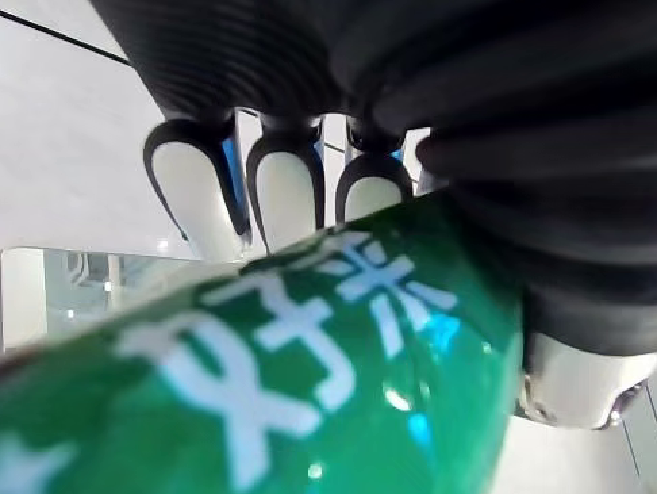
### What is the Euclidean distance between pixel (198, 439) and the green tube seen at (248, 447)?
0.2 in

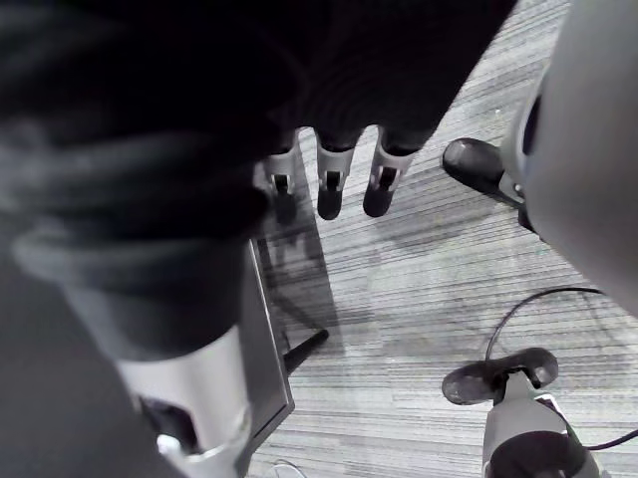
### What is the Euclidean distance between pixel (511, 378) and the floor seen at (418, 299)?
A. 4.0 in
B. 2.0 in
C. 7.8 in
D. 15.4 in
C

